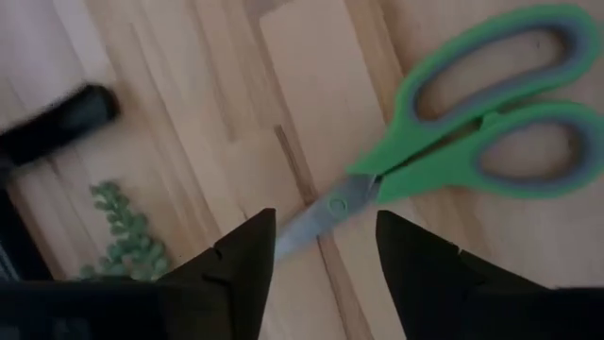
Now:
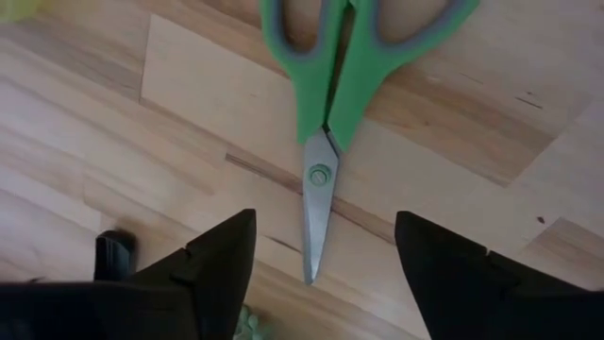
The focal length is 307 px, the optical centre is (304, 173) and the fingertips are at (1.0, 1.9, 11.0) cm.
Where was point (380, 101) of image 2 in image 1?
[430, 195]
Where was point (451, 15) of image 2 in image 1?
[531, 187]
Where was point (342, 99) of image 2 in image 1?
[407, 173]
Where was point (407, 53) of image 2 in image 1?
[479, 182]
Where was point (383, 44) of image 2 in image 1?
[474, 165]
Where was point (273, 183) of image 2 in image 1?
[293, 178]
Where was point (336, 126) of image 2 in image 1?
[387, 185]
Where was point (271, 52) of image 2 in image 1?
[398, 96]
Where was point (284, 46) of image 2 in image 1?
[411, 102]
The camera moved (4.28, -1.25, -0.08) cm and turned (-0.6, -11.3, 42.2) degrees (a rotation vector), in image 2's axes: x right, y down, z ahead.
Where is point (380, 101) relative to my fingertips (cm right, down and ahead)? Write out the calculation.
In image 1: (430, 195)
Lens distortion: small
With the camera's turn undone = (430, 195) rotated by (0.6, 11.3, -42.2) degrees = (481, 71)
Disparity in x = 481 - 380 = 101 px
Pixels from centre = 481 - 304 = 177 px
Depth = (focal length * move right - pixels from centre * move ahead) / disparity = (307 * 4.28 - 177 * (-0.08)) / 101 = (1313.96 - (-14.16)) / 101 = 1328.12 / 101 = 13.1 cm
Right of the camera = (x - centre x) * depth / focal length = (380 - 304) * 13.1 / 307 = 3.2 cm
Down from the camera = (y - centre y) * depth / focal length = (101 - 173) * 13.1 / 307 = -3.1 cm
From the fingertips = (right, down, depth) - fingertips = (3.2, -3.1, 13.1) - (1.0, 1.9, 11.0) = (2.2, -5.0, 2.1) cm
Would the fingertips close on that exact spot? no
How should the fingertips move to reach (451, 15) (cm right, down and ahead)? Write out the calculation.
In image 1: (531, 187)
Lens distortion: small
With the camera's turn undone = (531, 187) rotated by (0.6, 11.3, -42.2) degrees = (573, -23)
Disparity in x = 573 - 451 = 122 px
Pixels from centre = 573 - 304 = 269 px
Depth = (focal length * move right - pixels from centre * move ahead) / disparity = (307 * 4.28 - 269 * (-0.08)) / 122 = (1313.96 - (-21.52)) / 122 = 1335.48 / 122 = 10.9 cm
Right of the camera = (x - centre x) * depth / focal length = (451 - 304) * 10.9 / 307 = 5.2 cm
Down from the camera = (y - centre y) * depth / focal length = (15 - 173) * 10.9 / 307 = -5.6 cm
From the fingertips = (right, down, depth) - fingertips = (5.2, -5.6, 10.9) - (1.0, 1.9, 11.0) = (4.2, -7.5, -0.1) cm
Would the fingertips close on that exact spot? no
